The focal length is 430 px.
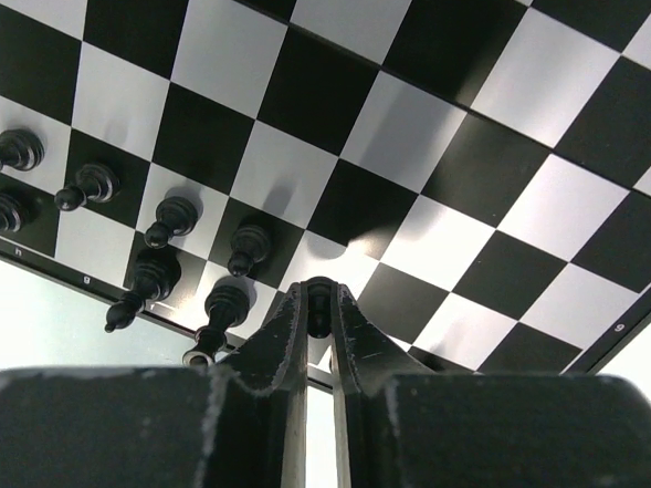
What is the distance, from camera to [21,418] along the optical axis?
0.03 metres

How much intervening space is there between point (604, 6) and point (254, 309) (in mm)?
161

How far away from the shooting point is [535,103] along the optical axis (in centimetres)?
13.6

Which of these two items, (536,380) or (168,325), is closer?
(536,380)

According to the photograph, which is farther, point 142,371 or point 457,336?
point 457,336

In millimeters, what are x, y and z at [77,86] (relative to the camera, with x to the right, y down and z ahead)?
(-87, -55, 150)

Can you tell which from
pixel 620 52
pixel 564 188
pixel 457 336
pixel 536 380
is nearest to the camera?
pixel 536 380

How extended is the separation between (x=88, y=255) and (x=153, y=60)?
90 millimetres

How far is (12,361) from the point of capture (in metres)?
0.25

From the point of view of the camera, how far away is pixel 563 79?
132 mm

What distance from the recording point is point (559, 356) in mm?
183

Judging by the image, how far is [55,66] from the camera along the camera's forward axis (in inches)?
5.83

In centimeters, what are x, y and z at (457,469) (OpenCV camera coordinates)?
(0.9, 1.6, 3.0)

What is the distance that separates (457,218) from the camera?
15.8 centimetres

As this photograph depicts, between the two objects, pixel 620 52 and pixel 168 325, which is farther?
pixel 168 325

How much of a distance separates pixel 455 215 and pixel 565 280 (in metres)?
0.05

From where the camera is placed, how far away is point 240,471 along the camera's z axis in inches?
1.95

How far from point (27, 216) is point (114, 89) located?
0.235ft

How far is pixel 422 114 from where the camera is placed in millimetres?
141

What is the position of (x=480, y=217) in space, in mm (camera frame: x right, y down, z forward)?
(56, -10, 157)

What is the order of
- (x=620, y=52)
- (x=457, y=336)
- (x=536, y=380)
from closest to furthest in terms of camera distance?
(x=536, y=380) → (x=620, y=52) → (x=457, y=336)

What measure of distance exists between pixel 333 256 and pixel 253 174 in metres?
0.04
